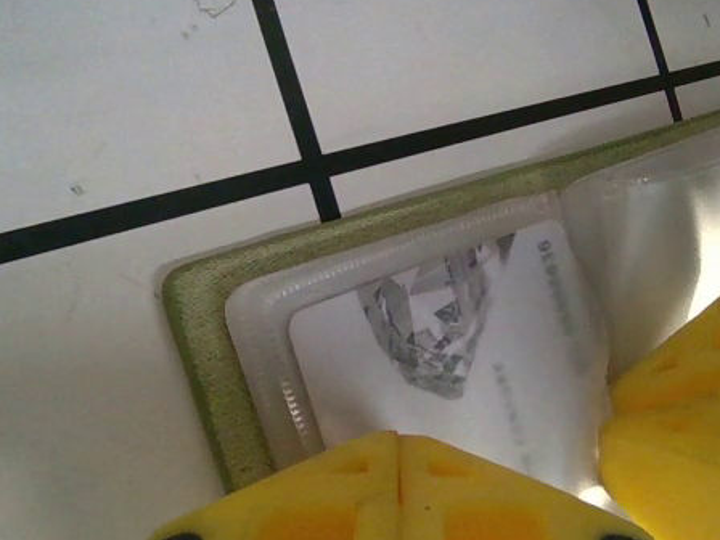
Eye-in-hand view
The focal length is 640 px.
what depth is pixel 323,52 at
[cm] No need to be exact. approx. 11 centimetres
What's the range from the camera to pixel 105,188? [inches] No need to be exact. approx. 4 inches
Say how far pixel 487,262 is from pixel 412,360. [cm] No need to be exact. approx. 2 centimetres
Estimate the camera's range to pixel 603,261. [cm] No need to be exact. approx. 13 centimetres
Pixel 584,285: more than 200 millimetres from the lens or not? no
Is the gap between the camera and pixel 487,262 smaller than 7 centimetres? no
